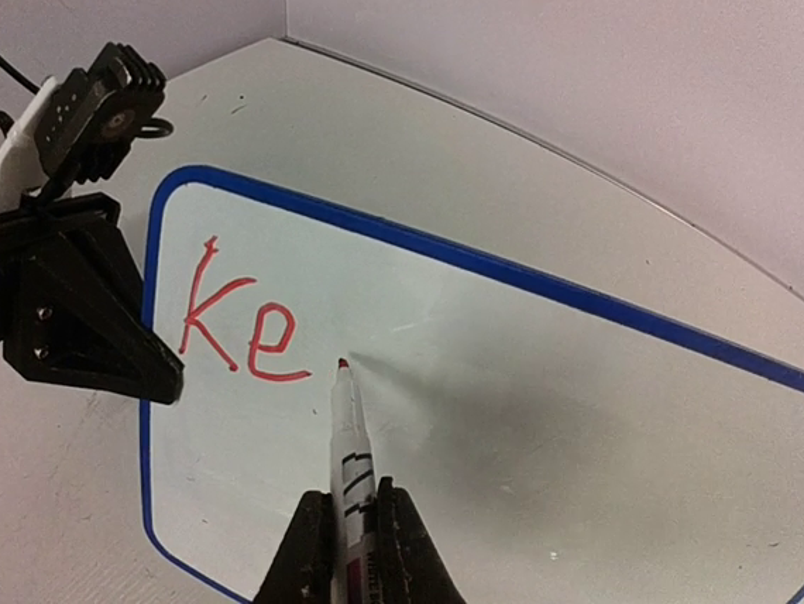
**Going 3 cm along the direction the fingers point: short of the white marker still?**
no

